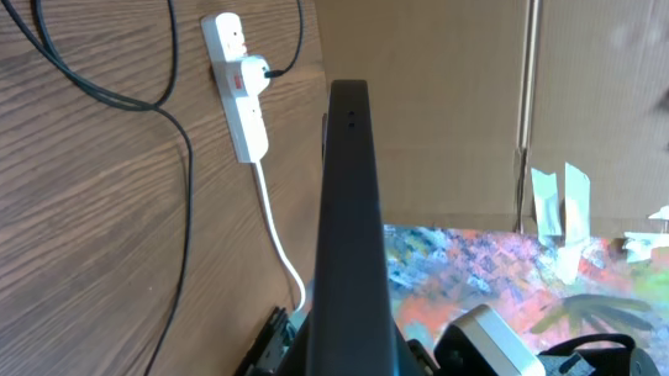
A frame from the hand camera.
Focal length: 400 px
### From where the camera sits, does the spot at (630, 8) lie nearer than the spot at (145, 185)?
No

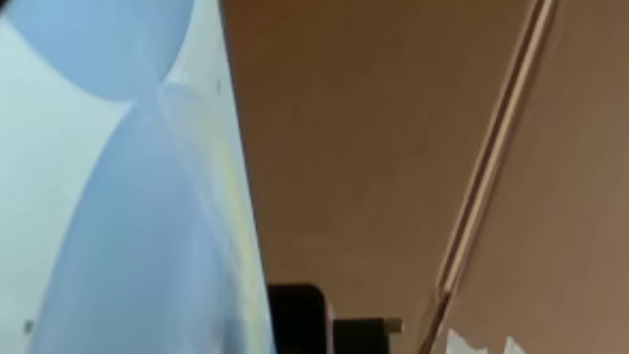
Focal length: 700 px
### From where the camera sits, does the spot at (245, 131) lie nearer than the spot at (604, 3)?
No

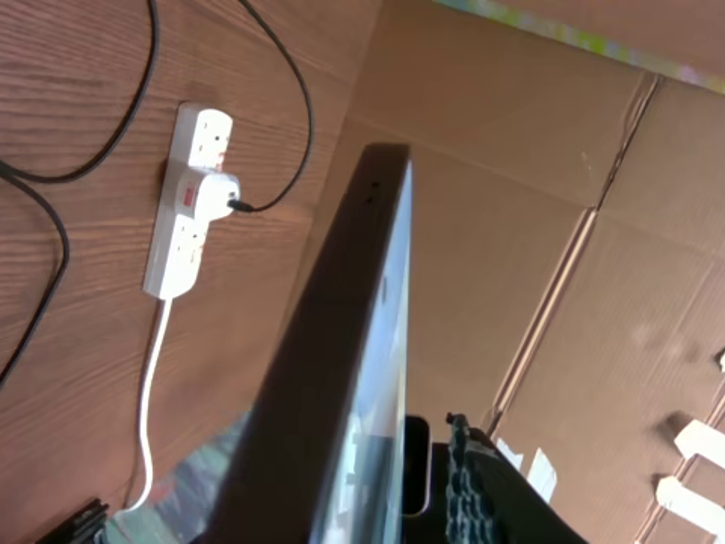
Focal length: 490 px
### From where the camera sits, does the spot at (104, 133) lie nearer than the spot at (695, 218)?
Yes

